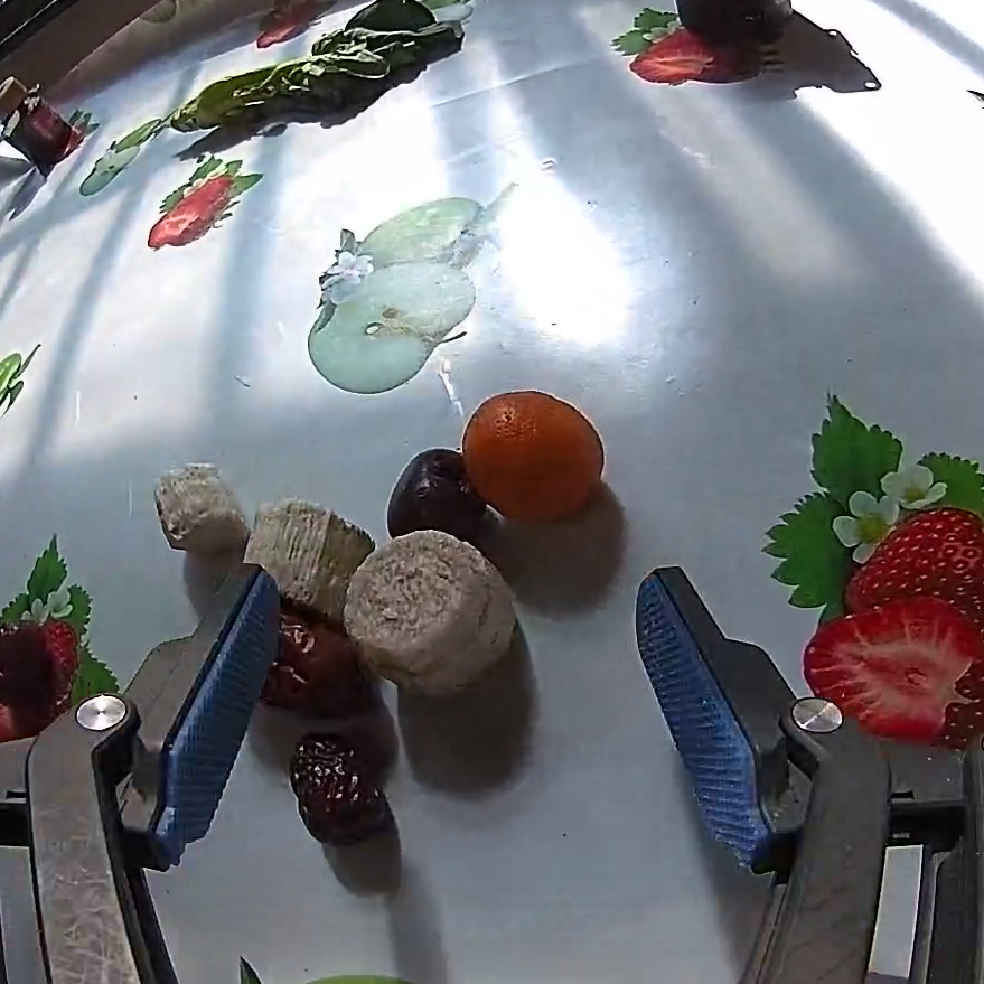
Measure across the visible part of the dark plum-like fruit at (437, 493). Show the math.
Physical span ≈ 2.1 cm
Edges: (393, 489), (483, 499)
Span in the image = √((483 − 393)² + (499 − 489)²) = 91 px
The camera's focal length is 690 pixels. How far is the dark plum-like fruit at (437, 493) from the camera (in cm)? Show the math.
Depth = focal length × physical span ÷ span in the image = 690 × 2.1 ÷ 91 = 15.9 cm
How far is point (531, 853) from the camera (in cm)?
11.8
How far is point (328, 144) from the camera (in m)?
0.32
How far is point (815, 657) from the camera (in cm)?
11.9
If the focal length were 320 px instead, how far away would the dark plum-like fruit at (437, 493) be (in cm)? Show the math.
Depth = focal length × physical span ÷ span in the image = 320 × 2.1 ÷ 91 = 7.4 cm
